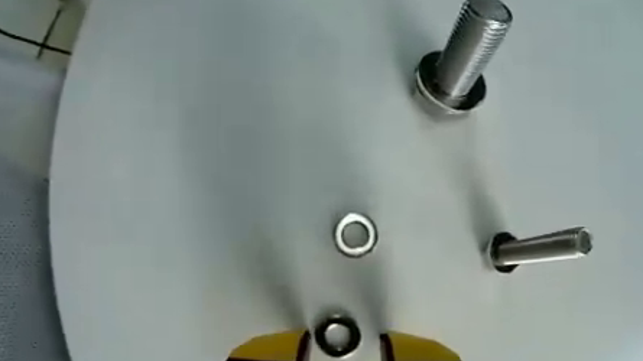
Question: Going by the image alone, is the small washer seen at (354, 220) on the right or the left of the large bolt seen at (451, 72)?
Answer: left

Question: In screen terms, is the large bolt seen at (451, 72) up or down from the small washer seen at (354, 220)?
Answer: up

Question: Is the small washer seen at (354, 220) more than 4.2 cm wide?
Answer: no

